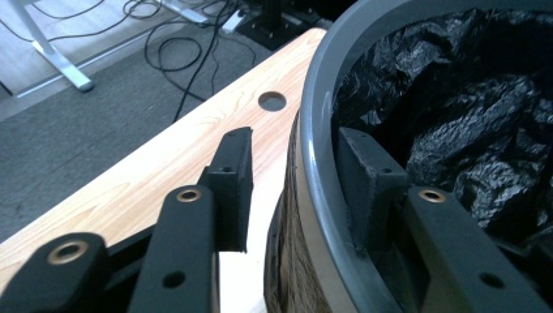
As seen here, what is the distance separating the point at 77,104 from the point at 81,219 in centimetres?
120.6

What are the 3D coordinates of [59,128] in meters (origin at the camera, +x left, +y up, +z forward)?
(0.942, 0.120, 1.221)

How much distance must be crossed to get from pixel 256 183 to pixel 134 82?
1.28 metres

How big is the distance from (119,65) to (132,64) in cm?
6.6

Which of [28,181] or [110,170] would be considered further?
[28,181]

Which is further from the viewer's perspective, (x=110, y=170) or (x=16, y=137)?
(x=16, y=137)

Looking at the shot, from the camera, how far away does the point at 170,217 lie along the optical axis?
0.07 meters

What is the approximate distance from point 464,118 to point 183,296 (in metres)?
0.23

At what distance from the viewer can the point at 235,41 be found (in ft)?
5.35

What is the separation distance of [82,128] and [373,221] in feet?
4.75

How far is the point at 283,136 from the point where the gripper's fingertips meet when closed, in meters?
0.34

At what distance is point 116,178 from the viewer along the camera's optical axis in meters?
0.39

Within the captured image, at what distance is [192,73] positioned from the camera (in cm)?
145.8

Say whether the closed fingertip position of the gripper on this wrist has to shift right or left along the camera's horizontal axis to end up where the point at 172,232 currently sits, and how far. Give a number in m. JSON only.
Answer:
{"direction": "left", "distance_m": 0.033}

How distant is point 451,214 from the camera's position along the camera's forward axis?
6.7 cm

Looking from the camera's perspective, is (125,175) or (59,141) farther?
(59,141)

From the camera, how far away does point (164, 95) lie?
1.36 meters

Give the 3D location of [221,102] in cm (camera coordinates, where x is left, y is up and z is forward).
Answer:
(9.3, 9.2, 48.5)

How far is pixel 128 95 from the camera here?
1351 mm

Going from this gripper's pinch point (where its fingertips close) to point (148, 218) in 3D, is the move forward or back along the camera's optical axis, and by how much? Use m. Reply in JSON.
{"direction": "forward", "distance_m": 0.249}

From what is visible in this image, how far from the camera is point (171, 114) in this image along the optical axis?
1.30 meters

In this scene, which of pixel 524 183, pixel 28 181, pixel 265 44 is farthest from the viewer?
pixel 265 44

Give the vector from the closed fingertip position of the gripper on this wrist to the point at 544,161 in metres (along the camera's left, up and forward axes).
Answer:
(-0.176, 0.003, 0.081)

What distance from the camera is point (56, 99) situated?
4.322 ft

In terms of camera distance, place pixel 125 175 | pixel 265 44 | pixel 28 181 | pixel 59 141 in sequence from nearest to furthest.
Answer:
pixel 125 175
pixel 28 181
pixel 59 141
pixel 265 44

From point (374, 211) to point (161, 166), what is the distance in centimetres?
38.1

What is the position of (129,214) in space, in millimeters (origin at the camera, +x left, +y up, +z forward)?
(188, -76, 364)
